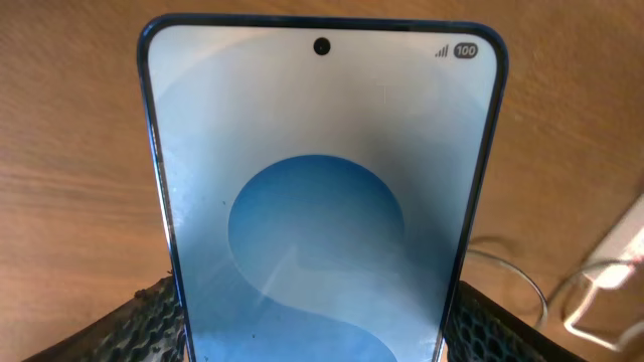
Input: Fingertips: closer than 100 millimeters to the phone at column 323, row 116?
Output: Yep
